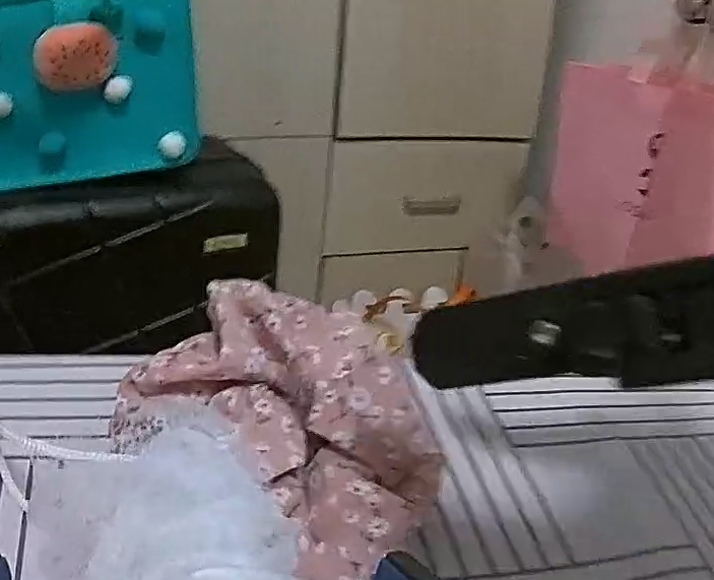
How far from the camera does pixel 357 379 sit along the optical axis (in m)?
0.24

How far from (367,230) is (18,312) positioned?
1.858ft

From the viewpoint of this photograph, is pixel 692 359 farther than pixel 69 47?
No

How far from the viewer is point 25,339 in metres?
0.77

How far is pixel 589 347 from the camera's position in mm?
139

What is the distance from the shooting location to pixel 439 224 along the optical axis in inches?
47.69

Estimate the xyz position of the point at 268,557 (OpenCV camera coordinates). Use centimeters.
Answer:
(-1.7, 5.5, 15.1)

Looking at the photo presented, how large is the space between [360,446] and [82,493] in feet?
0.29

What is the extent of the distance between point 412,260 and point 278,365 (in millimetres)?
995

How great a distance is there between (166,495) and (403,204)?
103.1 cm

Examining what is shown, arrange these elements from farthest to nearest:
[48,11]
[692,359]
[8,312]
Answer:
[8,312]
[48,11]
[692,359]

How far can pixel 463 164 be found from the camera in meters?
1.17

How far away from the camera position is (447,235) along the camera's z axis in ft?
4.02

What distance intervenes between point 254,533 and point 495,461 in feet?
0.47

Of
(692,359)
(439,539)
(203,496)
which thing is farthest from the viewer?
(439,539)

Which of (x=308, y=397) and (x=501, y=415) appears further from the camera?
(x=501, y=415)

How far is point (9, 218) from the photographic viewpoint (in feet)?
2.35

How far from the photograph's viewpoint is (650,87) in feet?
2.75

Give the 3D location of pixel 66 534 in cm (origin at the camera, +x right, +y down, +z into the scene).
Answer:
(-6.9, 5.8, 16.6)

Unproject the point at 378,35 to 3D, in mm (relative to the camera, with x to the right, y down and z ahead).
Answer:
(41, -351, 1014)

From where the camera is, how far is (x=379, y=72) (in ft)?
3.42

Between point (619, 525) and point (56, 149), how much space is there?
66.2 centimetres

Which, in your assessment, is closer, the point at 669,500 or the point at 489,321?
the point at 489,321
